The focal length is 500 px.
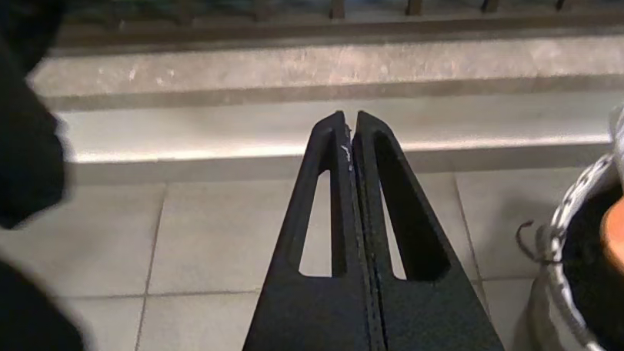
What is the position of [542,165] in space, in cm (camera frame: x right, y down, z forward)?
(45.8, -2.2, 100.9)

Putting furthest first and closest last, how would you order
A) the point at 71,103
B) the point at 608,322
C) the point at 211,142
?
the point at 211,142 → the point at 71,103 → the point at 608,322

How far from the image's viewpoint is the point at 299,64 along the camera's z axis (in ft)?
2.710

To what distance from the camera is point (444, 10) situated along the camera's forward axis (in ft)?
2.677

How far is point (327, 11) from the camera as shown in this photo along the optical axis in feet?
2.693

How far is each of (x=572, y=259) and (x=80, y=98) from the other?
0.749 metres

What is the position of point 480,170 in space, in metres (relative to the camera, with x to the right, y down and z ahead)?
(0.338, -0.012, 1.018)

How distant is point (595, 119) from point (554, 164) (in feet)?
0.391

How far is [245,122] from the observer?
90.9 cm

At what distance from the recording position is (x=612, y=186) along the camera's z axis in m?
0.656

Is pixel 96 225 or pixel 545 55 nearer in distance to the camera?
pixel 545 55

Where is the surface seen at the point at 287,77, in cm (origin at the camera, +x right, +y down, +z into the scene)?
(-4.1, -16.1, 81.3)

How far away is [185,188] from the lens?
3.313 ft

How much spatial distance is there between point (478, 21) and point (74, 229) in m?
0.826

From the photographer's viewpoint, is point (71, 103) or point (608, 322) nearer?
point (608, 322)

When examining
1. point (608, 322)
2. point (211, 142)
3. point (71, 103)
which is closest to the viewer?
point (608, 322)

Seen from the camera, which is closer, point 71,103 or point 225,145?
point 71,103

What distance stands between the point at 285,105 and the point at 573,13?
0.500 m

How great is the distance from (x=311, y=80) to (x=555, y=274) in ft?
1.475

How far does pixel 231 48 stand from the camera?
846 mm

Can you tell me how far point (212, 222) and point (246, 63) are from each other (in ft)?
1.047

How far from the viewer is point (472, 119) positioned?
3.021 ft

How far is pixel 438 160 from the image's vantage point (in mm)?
991
